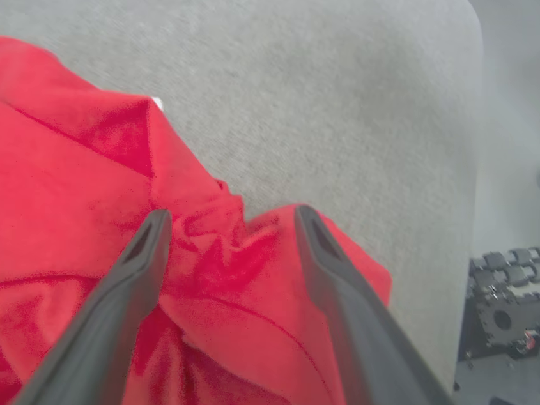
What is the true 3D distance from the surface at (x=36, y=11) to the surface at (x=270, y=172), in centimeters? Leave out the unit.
20.2
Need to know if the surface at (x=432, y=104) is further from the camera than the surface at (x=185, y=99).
Yes
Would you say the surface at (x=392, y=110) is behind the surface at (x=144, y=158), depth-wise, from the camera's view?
Yes
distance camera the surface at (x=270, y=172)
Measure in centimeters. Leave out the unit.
18.7
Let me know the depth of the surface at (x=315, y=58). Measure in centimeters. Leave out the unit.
24.1
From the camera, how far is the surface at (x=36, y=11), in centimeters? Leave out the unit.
20.0
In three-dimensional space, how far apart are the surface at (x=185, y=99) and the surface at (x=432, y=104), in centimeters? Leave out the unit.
20.1
